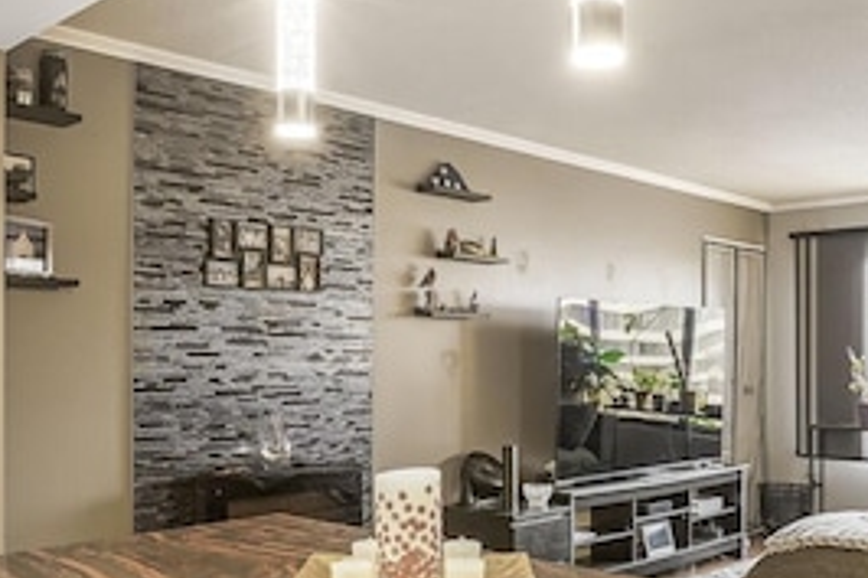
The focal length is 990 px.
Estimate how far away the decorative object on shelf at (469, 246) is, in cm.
486.3
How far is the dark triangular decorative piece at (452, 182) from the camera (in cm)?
475.0
